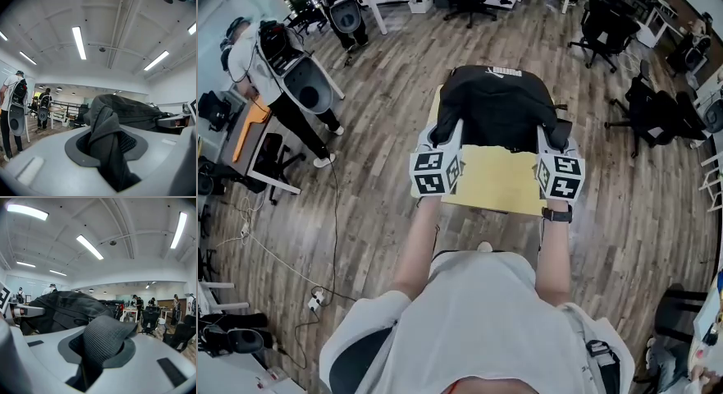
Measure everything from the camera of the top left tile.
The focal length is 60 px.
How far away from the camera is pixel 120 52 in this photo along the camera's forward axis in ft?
6.500

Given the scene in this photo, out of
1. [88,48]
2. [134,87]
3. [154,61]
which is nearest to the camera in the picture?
[154,61]

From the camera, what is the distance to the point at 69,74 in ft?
10.398

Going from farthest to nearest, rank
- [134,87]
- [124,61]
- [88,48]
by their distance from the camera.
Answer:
[134,87] → [124,61] → [88,48]

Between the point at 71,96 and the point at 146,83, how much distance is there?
271.10 inches

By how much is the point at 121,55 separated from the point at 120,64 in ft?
2.368

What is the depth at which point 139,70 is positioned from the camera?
8.261ft

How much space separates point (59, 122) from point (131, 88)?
14.599 ft

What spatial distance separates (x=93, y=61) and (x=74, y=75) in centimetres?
140.0

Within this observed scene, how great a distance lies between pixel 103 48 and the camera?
55.61 inches

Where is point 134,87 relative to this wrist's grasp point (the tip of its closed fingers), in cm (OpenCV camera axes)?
(214.9, -69.0, 289.5)

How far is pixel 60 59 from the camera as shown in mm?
3080

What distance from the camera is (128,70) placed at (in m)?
3.092

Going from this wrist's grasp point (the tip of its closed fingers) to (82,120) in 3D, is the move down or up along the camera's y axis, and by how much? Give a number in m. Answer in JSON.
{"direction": "down", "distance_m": 0.952}

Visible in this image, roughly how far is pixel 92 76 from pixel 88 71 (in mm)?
406

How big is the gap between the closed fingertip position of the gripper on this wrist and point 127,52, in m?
3.044

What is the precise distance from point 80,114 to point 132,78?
360.5 centimetres

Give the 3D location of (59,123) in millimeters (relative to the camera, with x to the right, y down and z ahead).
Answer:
(-2000, 1286, 2659)

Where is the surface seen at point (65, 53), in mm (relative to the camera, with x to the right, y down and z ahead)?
(-1856, -2447, 2586)

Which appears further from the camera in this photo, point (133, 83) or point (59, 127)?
point (133, 83)

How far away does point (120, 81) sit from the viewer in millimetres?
3075

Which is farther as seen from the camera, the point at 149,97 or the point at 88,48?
the point at 149,97

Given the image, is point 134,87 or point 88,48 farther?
point 134,87

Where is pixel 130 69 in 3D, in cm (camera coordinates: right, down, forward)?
(193.5, -176.3, 301.2)

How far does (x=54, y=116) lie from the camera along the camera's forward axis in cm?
288.9

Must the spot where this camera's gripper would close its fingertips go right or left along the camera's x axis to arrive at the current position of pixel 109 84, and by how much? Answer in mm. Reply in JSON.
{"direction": "right", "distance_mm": 606}

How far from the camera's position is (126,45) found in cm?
163.9
